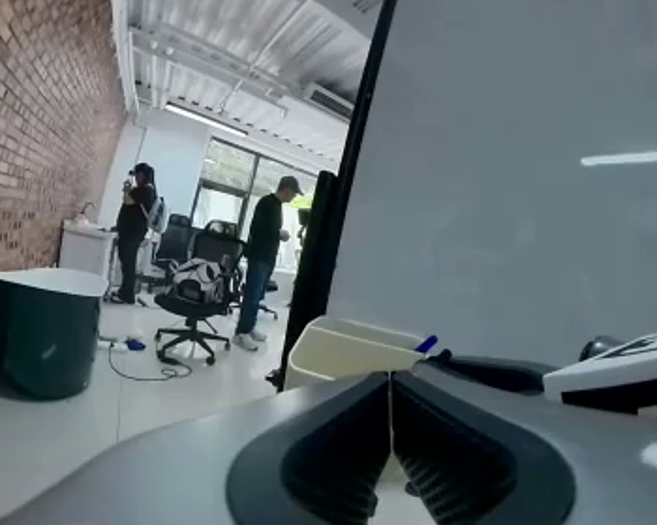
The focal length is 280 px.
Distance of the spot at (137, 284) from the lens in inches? 137.6 inches or so.
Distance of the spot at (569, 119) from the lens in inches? 10.3 inches or so.
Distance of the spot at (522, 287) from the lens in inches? 11.0 inches or so.
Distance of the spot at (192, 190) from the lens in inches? 152.4 inches or so.
